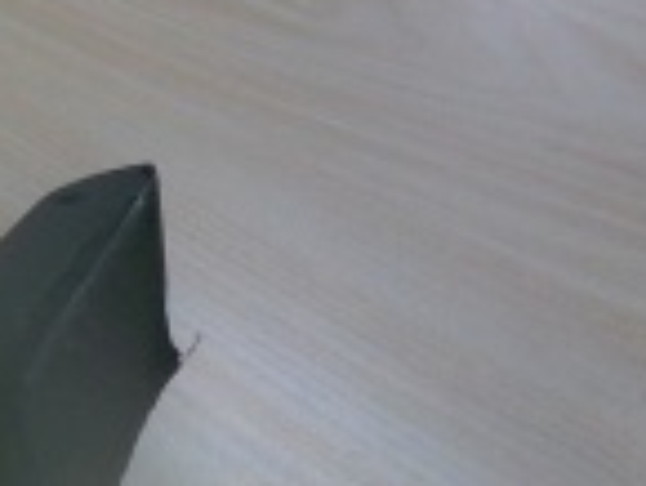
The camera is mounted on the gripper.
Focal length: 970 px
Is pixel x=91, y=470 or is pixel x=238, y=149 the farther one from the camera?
pixel x=238, y=149
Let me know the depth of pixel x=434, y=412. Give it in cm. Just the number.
17.9
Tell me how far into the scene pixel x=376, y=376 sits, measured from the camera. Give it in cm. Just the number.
18.7
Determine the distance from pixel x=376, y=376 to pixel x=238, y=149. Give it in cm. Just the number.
7.6
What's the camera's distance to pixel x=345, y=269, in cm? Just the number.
20.5
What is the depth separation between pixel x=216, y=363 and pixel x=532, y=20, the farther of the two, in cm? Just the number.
4.4
